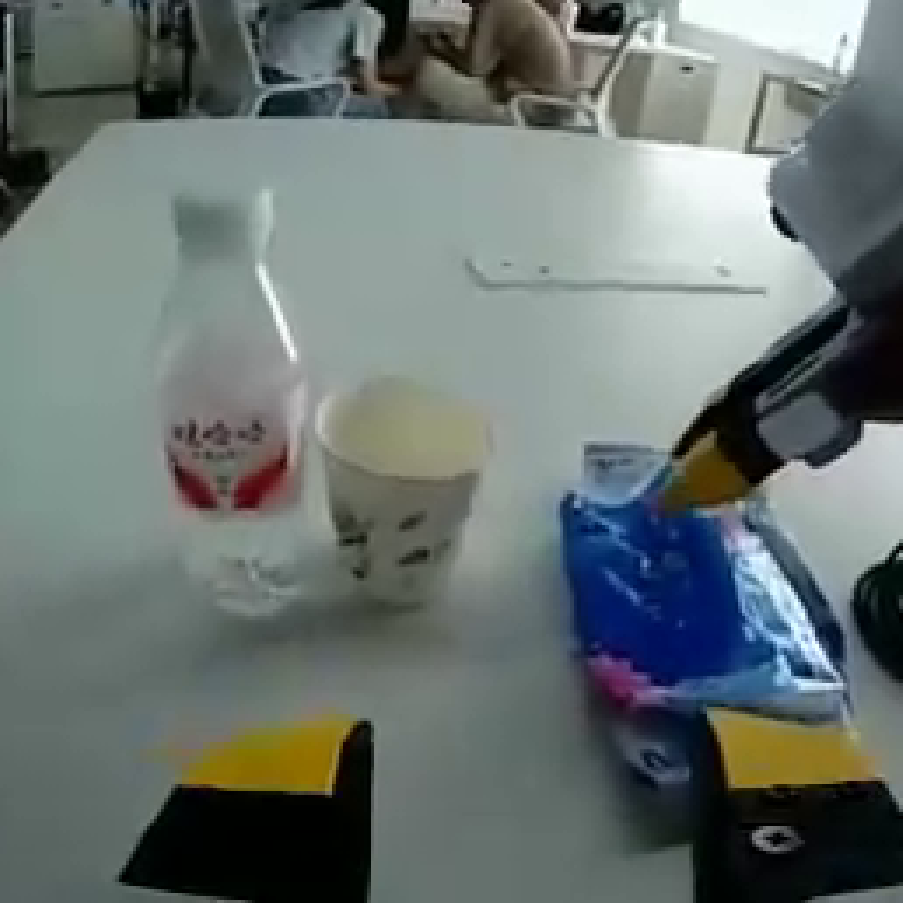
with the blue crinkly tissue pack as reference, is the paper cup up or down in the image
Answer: Up.
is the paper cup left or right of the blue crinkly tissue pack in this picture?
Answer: Left.
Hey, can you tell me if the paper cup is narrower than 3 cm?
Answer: No.
